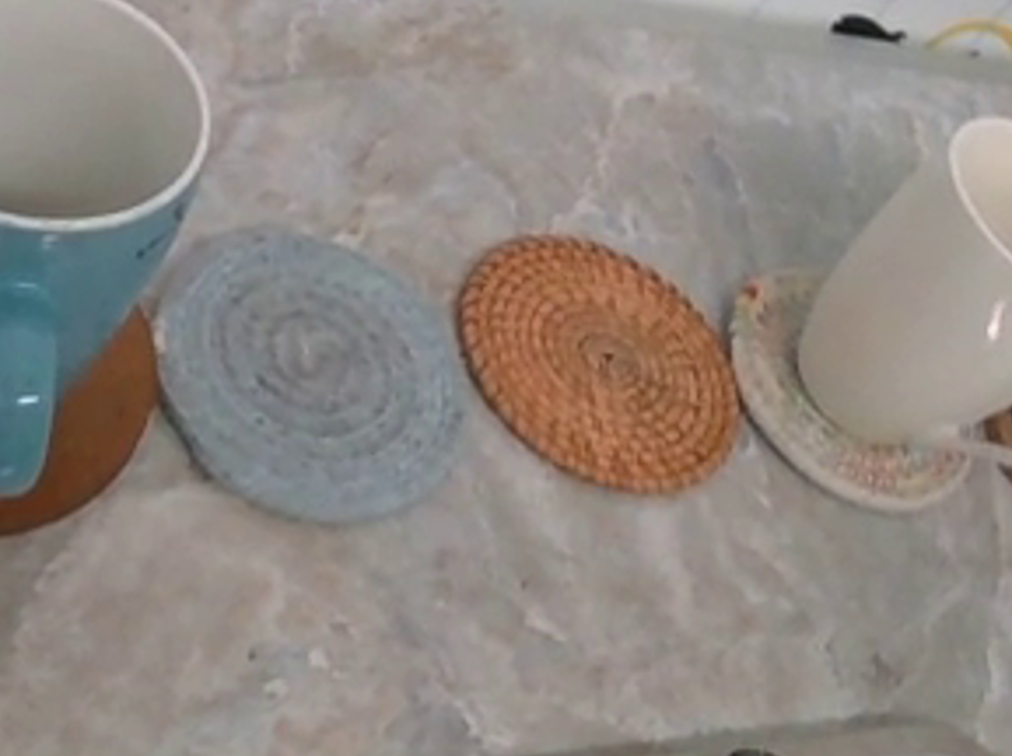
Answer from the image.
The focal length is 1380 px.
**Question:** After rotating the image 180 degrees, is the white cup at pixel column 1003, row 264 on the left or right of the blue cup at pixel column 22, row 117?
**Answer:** left

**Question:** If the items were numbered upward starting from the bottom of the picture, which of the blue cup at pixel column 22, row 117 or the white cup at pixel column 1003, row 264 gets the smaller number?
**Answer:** the white cup

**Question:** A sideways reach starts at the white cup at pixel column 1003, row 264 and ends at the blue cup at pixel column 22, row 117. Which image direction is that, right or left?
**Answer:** left

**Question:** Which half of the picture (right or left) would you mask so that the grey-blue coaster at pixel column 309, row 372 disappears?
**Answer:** left

